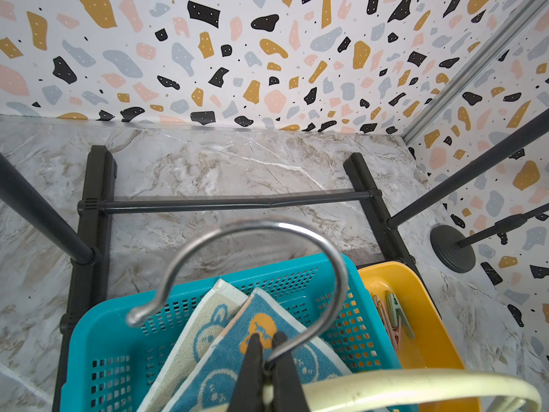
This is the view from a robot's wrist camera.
What's the depth to the point at [20, 114]? Tell me briefly. -> Roughly 15.8 in from the viewpoint.
Does the camera see the point at [141, 122] from a shorter distance than the point at [25, 378]? True or false? -> False.
What's the camera depth reading for the point at [6, 134]? Answer in a sentence. -> The point at [6, 134] sits about 15.6 in away.
